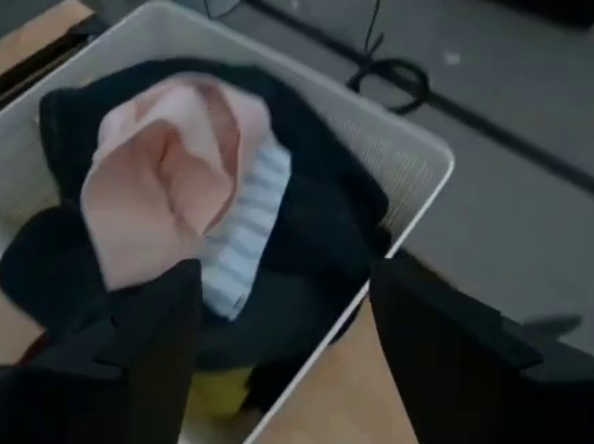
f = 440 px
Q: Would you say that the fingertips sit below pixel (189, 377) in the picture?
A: no
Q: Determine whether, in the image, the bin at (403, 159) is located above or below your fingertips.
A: above
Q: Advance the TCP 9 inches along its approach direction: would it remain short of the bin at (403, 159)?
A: yes
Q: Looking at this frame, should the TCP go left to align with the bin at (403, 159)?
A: no
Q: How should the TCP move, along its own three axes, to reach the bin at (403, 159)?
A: 5.3 inches to the right, 1.9 inches down, 11.4 inches forward
